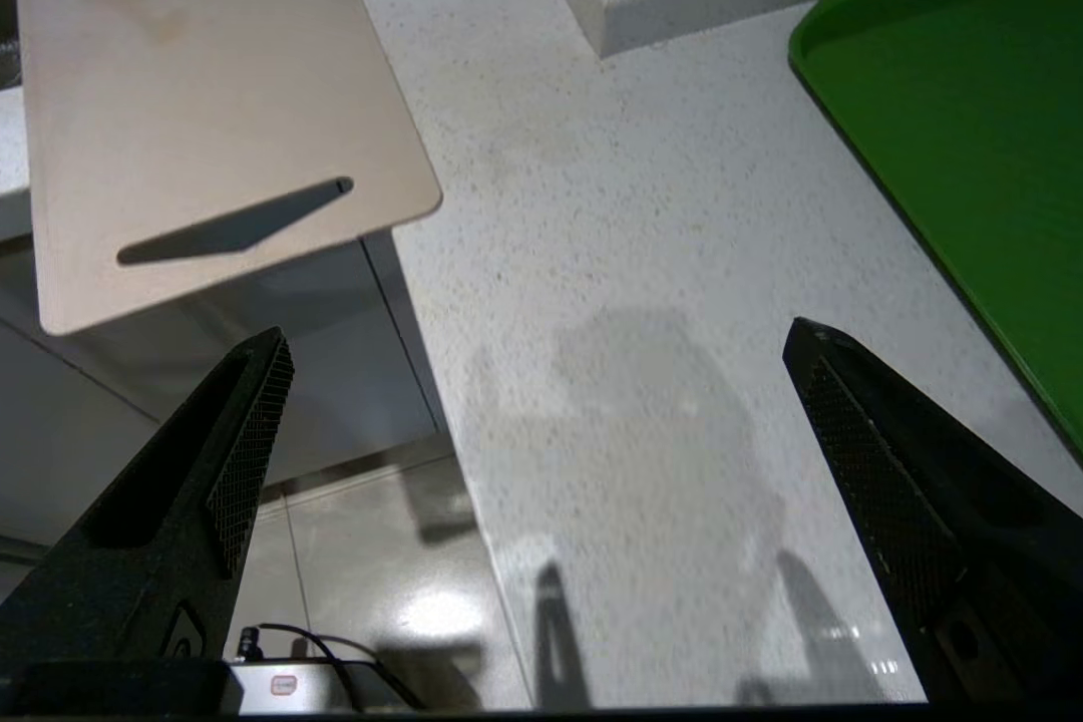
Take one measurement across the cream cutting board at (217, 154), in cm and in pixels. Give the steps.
True size ≈ 26.0 cm
Edge pixels: (30, 167), (420, 141)
Size in pixels = √((420 - 30)² + (167 - 141)²) = 391 px
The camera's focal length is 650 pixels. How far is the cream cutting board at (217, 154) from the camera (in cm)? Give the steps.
Depth = focal length · true size / size in pixels = 650 · 26.0 / 391 = 43.2 cm
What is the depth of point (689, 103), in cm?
42.2
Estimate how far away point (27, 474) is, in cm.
78.9
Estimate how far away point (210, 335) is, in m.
0.632
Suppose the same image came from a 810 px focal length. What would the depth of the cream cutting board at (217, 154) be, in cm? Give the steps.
Depth = focal length · true size / size in pixels = 810 · 26.0 / 391 = 53.9 cm
